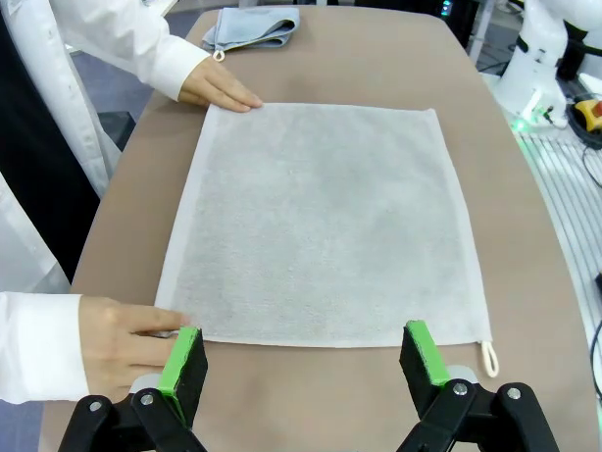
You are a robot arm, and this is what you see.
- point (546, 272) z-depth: 35 centimeters.
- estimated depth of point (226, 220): 40 centimeters.
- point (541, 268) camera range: 36 centimeters.
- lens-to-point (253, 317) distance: 33 centimeters.
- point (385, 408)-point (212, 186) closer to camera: Point (385, 408).
